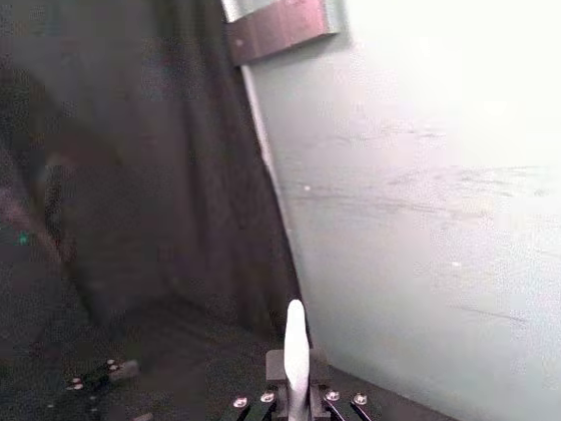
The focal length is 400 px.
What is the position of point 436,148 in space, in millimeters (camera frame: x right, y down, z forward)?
(266, -105, 680)

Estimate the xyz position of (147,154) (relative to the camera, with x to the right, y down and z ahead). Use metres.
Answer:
(-0.299, -0.125, 0.881)

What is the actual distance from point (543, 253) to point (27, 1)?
1014mm

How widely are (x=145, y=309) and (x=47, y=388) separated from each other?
25.8 cm

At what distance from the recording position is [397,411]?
0.481 m

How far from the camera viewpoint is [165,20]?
0.849m

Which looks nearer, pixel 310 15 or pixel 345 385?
pixel 345 385

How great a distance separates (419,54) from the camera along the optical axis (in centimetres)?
64.5

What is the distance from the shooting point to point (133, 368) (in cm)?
48.2

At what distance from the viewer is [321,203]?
90.7 centimetres

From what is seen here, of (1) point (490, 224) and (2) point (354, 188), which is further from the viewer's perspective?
(2) point (354, 188)

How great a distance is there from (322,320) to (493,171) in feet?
1.935

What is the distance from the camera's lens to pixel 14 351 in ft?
2.570

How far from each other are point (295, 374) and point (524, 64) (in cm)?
59.2

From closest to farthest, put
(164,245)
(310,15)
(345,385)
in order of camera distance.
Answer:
1. (345,385)
2. (310,15)
3. (164,245)

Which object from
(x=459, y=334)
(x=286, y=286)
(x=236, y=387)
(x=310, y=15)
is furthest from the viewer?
(x=286, y=286)

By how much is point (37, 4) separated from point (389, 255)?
854 millimetres

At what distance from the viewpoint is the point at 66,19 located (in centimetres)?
77.3

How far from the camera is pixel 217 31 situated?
0.877 m

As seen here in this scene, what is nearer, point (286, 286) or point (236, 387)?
point (236, 387)

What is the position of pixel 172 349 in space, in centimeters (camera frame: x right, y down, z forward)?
(-20.1, 25.9, 72.5)

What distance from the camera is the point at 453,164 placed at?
670 millimetres

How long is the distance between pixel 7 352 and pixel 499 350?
0.959 metres
